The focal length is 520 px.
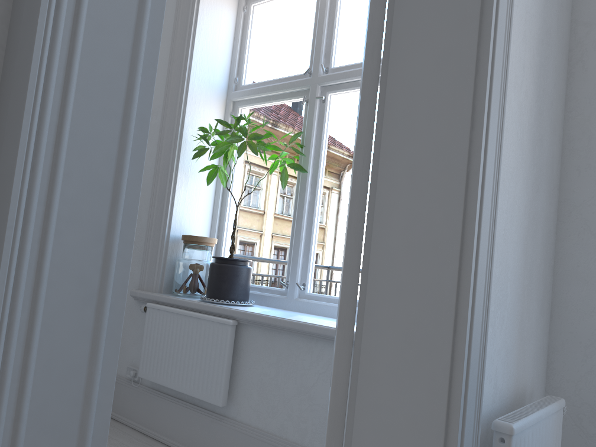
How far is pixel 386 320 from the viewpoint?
1.10m

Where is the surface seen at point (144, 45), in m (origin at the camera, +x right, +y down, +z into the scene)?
(-0.13, -0.15, 0.43)

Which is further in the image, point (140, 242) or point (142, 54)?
point (140, 242)

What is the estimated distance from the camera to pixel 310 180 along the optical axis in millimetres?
2769

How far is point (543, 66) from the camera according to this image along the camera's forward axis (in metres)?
1.51

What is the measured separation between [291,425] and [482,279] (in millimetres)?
1449

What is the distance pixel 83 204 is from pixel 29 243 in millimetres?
49

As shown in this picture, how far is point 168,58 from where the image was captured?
3.17 metres

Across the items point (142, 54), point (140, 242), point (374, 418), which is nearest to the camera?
point (142, 54)

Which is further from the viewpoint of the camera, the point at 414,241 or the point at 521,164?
the point at 521,164

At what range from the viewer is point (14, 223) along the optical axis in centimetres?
36

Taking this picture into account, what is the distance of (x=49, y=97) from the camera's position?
374 millimetres

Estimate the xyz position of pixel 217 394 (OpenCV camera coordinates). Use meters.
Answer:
(-0.37, 0.79, 2.42)

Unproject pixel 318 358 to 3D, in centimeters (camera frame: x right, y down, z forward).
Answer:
(9, 57, 219)

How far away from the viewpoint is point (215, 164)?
2.99 metres

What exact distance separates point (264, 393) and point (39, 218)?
2116 mm

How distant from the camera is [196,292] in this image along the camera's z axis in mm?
2819

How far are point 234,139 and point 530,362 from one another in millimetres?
1709

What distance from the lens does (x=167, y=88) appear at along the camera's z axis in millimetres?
3107

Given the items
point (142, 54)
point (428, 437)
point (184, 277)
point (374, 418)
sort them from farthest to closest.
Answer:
point (184, 277) > point (374, 418) > point (428, 437) > point (142, 54)

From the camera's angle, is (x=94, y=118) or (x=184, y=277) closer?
(x=94, y=118)

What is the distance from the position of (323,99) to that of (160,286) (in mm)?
1365

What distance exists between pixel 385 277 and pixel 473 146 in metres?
0.32
